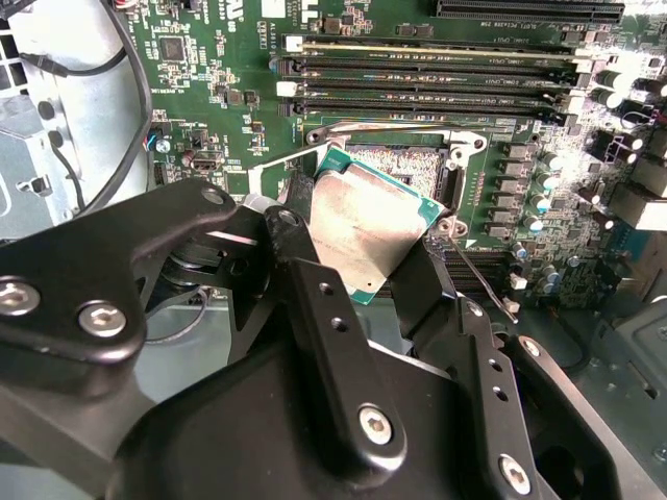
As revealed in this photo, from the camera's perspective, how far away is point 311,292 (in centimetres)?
8.6

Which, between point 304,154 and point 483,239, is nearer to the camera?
point 304,154

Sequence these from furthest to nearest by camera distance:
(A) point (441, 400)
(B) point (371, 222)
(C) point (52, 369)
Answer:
1. (B) point (371, 222)
2. (A) point (441, 400)
3. (C) point (52, 369)

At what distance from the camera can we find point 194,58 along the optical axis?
214mm

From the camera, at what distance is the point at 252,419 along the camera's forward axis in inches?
2.45

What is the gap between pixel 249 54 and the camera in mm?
213

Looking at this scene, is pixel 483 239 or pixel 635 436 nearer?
pixel 635 436

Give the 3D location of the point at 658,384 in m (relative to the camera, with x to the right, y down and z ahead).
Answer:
(0.170, 0.072, 0.213)

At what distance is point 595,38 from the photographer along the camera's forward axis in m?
0.21

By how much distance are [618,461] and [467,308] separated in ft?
0.15

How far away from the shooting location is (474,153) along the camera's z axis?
0.785 feet

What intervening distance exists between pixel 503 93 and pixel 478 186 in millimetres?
55

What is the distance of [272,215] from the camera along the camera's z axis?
0.391 feet

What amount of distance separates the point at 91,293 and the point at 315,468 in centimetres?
4.5

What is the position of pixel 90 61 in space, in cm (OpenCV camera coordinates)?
(-13.1, -10.1, 22.1)

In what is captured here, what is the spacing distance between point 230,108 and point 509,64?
0.15 m

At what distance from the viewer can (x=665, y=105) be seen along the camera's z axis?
21.9cm

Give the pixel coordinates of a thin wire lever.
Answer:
(489,291)
